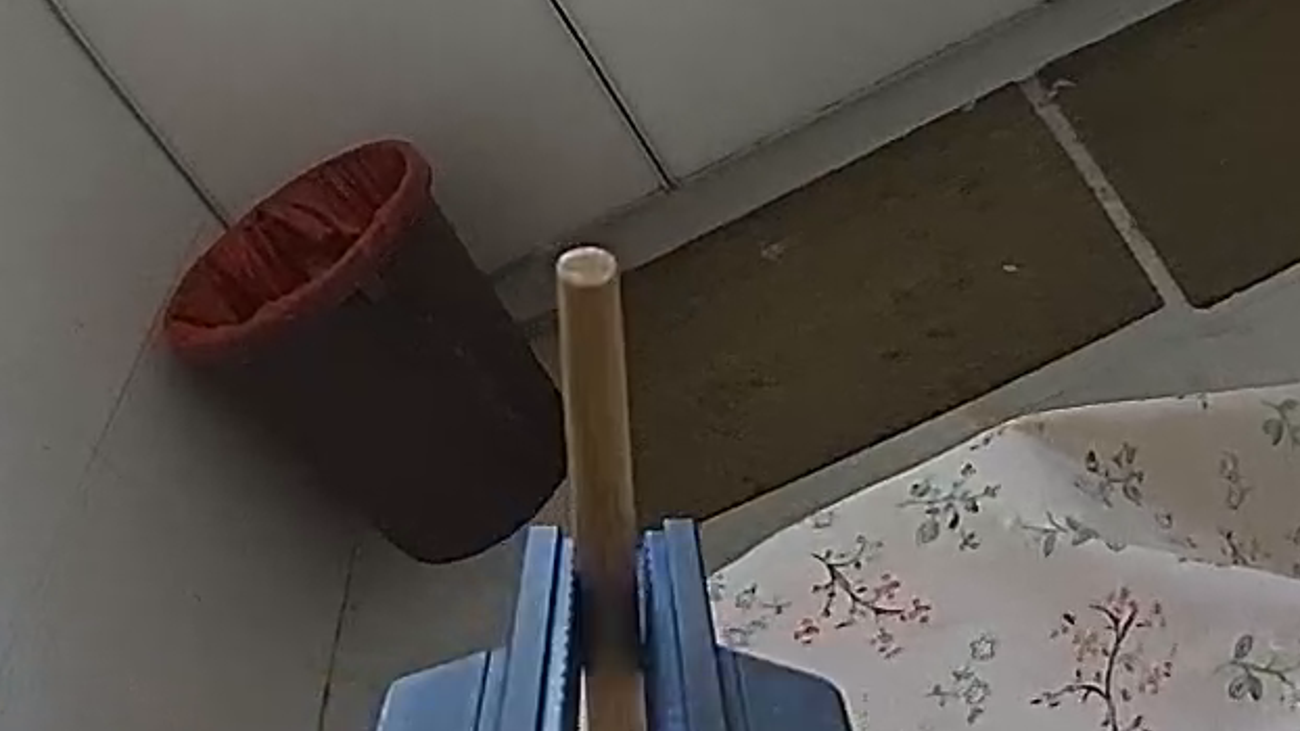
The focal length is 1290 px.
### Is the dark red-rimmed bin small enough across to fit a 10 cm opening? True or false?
False.

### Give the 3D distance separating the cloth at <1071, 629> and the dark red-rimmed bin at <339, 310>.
64.1 cm.

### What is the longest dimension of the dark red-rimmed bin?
36.6 cm.

